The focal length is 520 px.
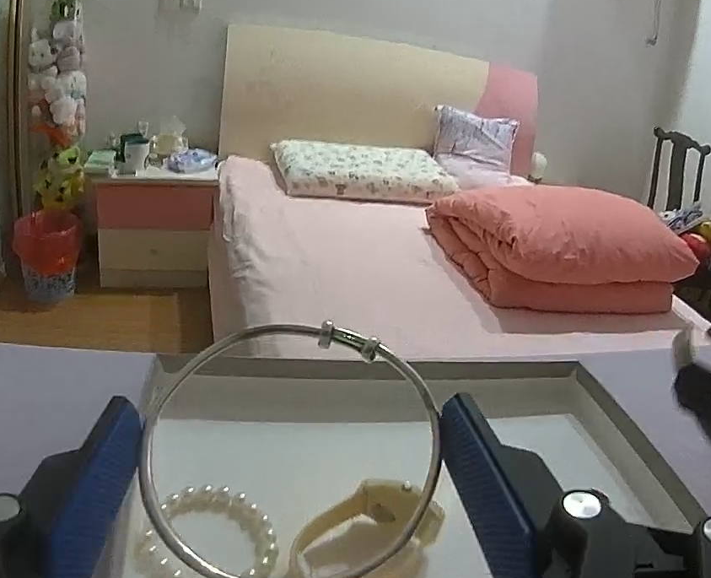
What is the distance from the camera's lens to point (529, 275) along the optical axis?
1.199 m

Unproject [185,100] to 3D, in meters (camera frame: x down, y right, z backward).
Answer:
(-0.772, -0.684, -1.936)

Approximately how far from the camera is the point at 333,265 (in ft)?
4.316

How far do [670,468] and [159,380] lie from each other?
342mm

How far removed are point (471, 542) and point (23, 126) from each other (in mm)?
2118

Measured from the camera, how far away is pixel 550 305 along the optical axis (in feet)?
4.129

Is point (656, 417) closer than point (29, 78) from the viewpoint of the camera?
Yes

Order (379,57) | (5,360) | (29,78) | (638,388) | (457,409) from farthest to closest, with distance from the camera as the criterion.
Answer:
(379,57) → (29,78) → (638,388) → (5,360) → (457,409)

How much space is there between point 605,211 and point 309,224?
87.2 cm

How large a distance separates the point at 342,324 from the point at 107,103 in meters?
1.491

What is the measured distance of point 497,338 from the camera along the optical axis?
1123 millimetres

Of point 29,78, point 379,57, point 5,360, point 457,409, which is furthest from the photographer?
point 379,57

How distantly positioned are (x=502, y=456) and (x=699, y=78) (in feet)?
10.930

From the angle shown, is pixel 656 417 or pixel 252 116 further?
pixel 252 116

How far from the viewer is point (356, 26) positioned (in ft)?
6.567

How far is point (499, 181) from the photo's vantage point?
212.6 cm

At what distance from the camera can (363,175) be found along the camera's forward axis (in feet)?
5.868

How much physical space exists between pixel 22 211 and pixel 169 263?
745 millimetres

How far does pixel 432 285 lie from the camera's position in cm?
130.2

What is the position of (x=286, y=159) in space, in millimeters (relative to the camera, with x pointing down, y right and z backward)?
(-472, -248, -1840)

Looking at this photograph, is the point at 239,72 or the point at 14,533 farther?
the point at 239,72

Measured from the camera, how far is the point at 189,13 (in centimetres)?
178.1

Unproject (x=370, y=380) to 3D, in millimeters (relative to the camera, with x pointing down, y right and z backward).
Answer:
(62, 11, -351)
